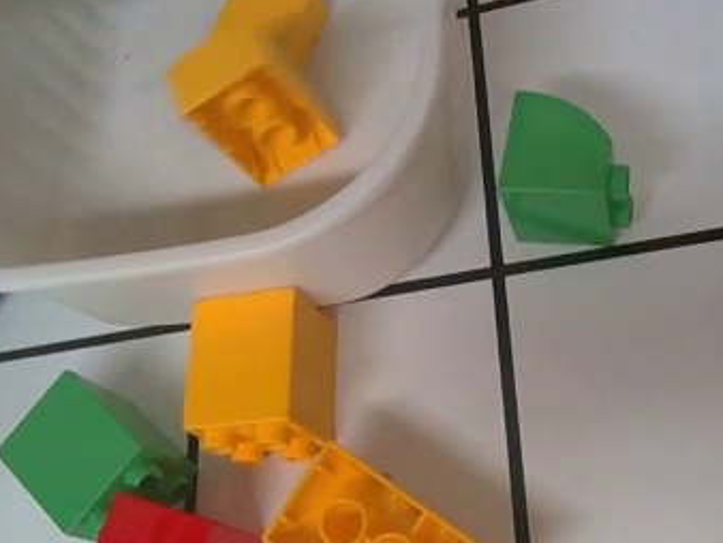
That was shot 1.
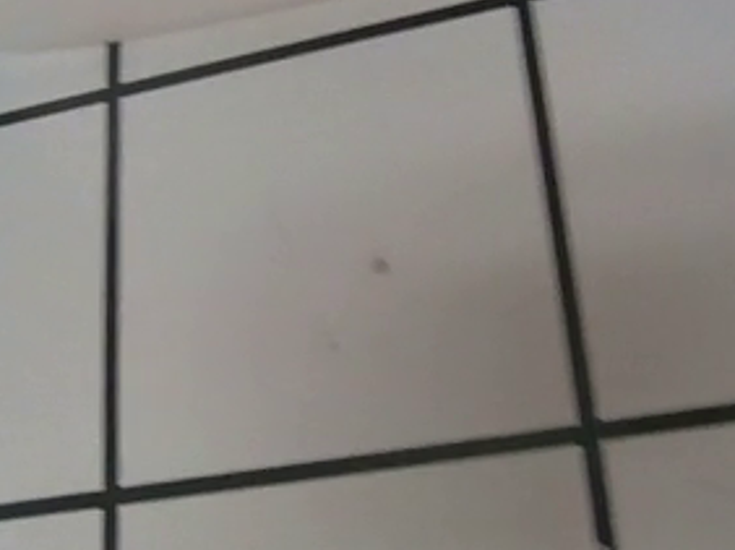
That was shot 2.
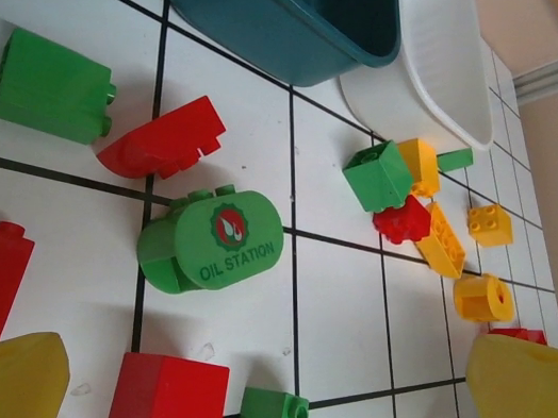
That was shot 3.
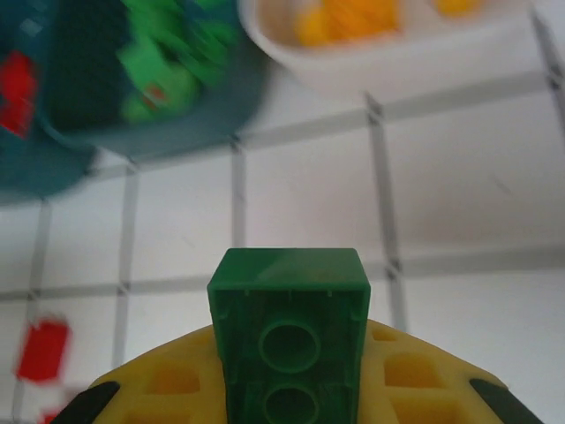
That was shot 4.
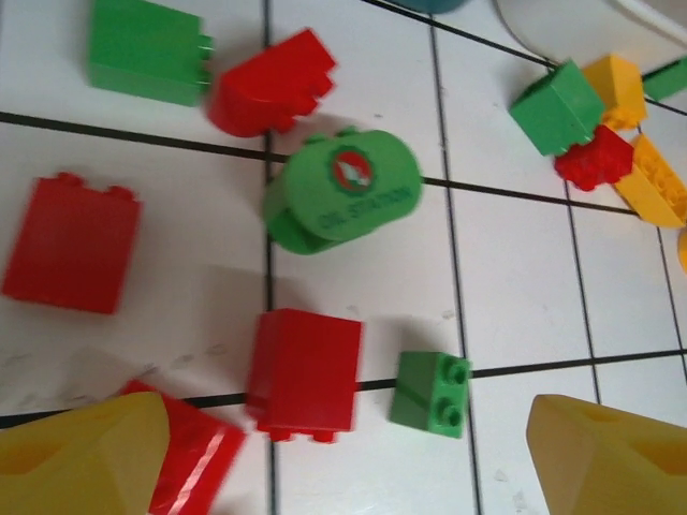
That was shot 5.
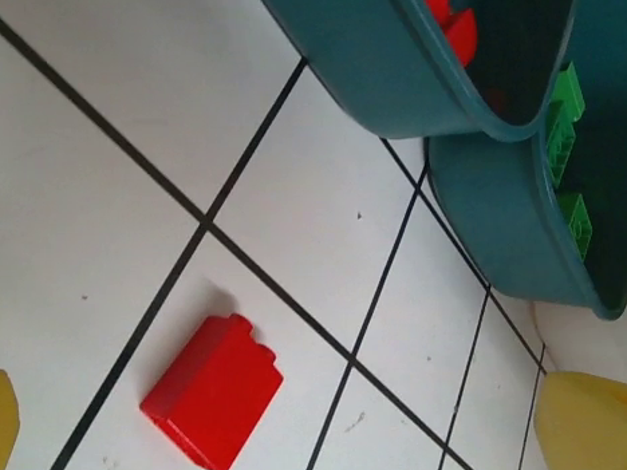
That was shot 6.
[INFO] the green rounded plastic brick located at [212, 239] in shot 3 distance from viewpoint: 176 millimetres.
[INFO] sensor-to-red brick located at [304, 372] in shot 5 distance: 142 millimetres.
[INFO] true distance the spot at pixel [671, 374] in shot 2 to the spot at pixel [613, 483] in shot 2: 24 millimetres.
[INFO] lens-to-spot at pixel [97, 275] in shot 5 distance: 134 millimetres.
